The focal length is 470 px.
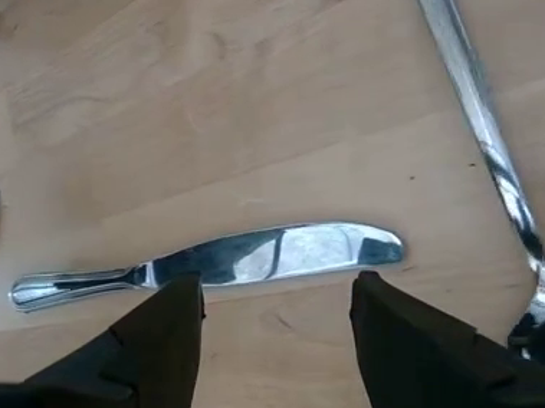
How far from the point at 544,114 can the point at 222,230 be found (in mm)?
112

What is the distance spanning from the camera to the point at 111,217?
8.48 inches

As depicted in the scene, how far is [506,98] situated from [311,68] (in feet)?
0.205

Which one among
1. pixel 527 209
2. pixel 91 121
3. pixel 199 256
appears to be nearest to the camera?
pixel 527 209

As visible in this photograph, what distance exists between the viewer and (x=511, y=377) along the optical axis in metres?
0.063

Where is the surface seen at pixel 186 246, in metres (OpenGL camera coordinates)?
(-0.036, -0.018, -0.192)

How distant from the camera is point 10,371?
10.16 inches

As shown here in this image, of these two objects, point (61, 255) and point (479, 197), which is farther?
point (61, 255)

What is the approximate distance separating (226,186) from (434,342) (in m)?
0.122

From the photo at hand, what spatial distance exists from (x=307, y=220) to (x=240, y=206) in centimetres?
2.8

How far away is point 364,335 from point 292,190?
0.260 ft

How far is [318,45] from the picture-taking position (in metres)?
0.163

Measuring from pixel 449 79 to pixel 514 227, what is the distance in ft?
0.153

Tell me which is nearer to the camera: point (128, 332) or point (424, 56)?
point (128, 332)

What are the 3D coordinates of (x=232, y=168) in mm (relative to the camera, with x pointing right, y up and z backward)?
(-16, 14, -181)

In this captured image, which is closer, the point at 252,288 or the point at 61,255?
the point at 252,288

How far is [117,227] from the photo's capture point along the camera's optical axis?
21.4 centimetres

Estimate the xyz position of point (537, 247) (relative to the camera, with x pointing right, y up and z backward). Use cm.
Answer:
(7.0, -1.2, -13.0)

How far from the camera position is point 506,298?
13.4 centimetres

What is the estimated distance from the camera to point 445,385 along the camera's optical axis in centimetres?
6.9

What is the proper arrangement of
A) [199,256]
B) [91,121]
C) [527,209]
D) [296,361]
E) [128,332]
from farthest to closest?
1. [91,121]
2. [199,256]
3. [296,361]
4. [527,209]
5. [128,332]

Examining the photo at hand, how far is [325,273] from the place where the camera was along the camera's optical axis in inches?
6.35

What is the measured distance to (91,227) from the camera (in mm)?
223
